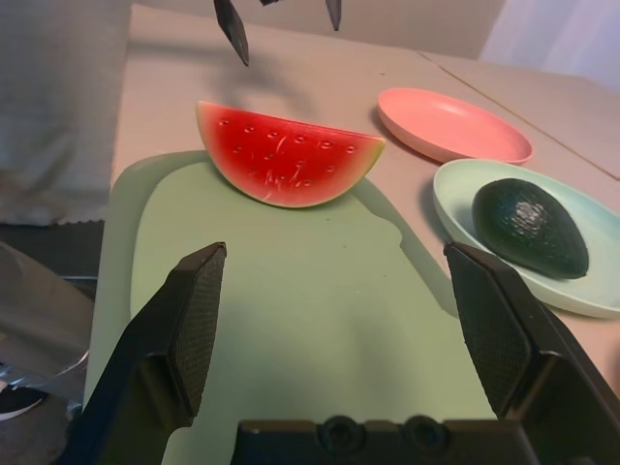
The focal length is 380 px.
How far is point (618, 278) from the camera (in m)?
0.301
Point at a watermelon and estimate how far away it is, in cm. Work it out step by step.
Pixel: (287, 164)
Opposite edges: (206, 146), (360, 178)
Span in pixels = sqrt((360 - 206)^2 + (178 - 146)^2) = 157 px
Physical span ≈ 11.5 cm
Depth = focal length * physical span / span in pixels = 380 * 11.5 / 157 = 27.8 cm
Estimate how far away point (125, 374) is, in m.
0.074
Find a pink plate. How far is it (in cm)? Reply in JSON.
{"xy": [438, 125], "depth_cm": 49.4}
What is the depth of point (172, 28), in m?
0.594
